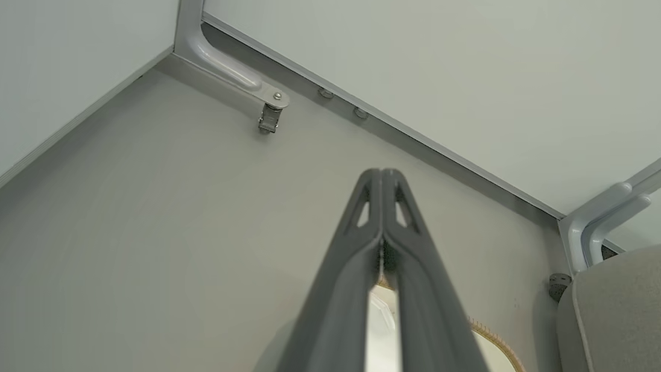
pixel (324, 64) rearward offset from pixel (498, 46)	11.6 cm
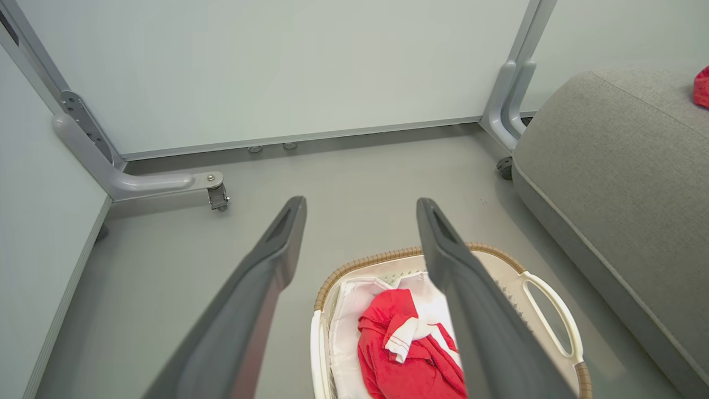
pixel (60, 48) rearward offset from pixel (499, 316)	36.0 cm
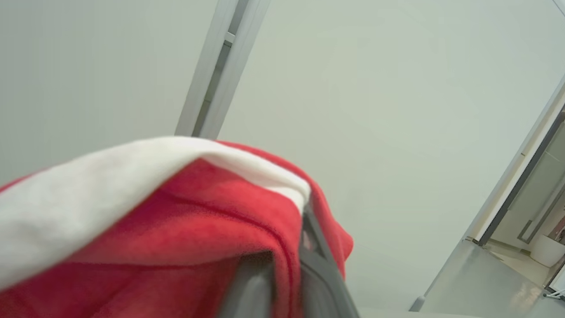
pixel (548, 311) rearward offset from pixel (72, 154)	214.5 cm
